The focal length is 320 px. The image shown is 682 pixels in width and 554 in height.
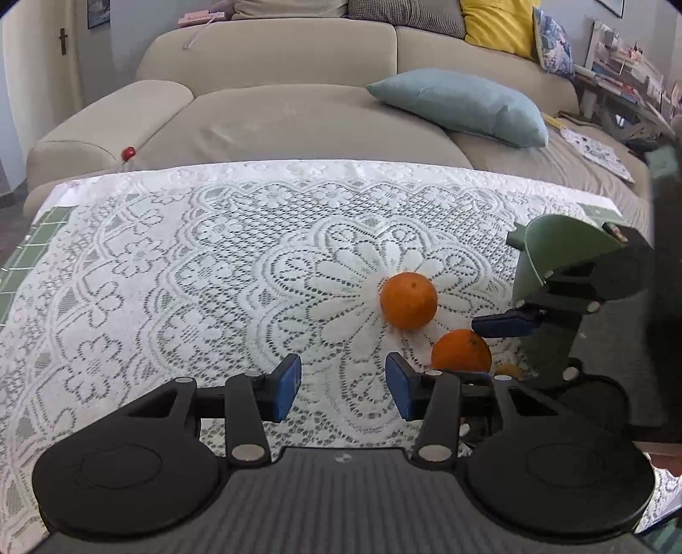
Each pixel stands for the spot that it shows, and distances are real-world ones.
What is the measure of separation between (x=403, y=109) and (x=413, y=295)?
0.642 metres

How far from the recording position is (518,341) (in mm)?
255

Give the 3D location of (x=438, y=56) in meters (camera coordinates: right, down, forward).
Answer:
(0.369, -0.880, 0.958)

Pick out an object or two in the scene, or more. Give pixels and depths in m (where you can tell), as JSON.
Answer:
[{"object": "yellow cushion", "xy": [496, 25]}, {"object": "blue cushion", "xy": [460, 104], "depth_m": 0.612}, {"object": "small red ball", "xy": [128, 151], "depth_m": 0.529}, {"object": "beige sofa", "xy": [277, 106], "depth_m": 0.649}]

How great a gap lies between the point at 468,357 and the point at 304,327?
0.128 meters

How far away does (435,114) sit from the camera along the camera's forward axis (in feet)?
2.146

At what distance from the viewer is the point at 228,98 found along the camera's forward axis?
2.429 feet

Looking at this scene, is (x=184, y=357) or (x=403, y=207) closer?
(x=184, y=357)

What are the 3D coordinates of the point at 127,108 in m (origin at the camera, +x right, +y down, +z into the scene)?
(-0.572, -0.469, 0.603)

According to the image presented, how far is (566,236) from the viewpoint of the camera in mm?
272

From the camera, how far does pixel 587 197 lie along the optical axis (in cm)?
53.2

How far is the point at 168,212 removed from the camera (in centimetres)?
35.5

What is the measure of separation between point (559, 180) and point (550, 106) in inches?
34.83

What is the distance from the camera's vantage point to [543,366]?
0.682 ft

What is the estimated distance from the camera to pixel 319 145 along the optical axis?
0.518 metres

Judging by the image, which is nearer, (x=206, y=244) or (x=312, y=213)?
(x=206, y=244)

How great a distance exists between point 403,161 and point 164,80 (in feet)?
3.136

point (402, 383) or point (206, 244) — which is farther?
point (206, 244)
